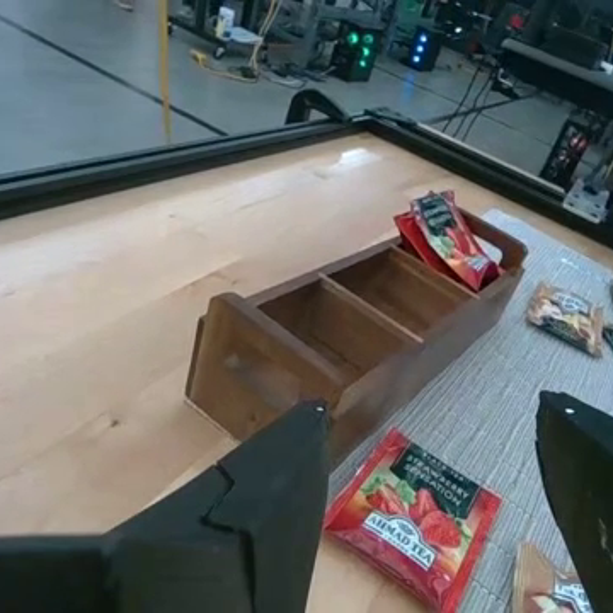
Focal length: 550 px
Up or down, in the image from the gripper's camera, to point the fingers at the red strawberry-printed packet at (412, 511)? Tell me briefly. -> In the picture, down.
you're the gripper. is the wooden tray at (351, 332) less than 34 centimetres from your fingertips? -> Yes
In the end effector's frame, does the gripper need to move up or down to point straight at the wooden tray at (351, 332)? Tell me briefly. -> Move down.
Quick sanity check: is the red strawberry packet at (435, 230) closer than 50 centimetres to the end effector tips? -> Yes
